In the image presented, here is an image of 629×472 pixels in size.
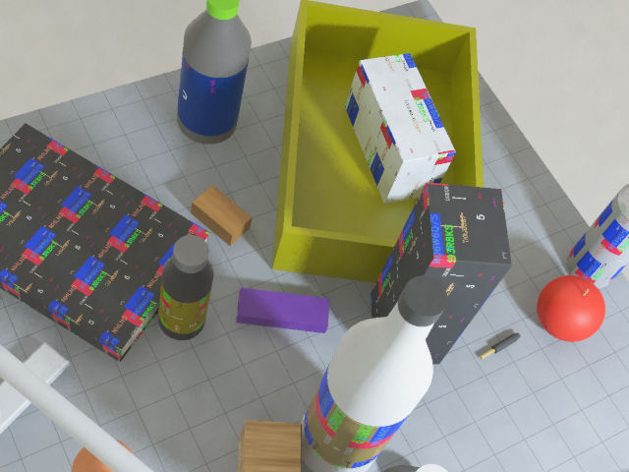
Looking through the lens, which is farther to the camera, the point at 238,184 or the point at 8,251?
the point at 238,184

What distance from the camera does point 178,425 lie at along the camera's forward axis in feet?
2.887

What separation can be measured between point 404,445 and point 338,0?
1.662 m

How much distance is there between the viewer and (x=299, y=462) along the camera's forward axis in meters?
0.831

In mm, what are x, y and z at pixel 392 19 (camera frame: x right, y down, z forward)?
(87, -241, 1077)

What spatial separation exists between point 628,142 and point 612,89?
6.17 inches

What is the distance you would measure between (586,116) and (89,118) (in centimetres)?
158.6

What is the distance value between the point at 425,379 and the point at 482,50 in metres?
1.779

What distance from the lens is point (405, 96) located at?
1.012m

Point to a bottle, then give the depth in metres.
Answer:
(372,383), 0.709 metres

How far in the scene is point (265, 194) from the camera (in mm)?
1022

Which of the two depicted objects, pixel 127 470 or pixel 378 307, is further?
pixel 378 307

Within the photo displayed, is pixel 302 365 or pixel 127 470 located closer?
pixel 127 470

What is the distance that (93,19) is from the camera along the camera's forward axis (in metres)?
2.215

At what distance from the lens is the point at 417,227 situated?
2.707 ft

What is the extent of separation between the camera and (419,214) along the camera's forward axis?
82.2 centimetres

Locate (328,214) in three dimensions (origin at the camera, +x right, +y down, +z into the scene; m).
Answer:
(0.015, -0.022, 1.019)

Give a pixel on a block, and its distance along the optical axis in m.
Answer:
(221, 214), 0.974 m

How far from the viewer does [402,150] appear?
0.975m
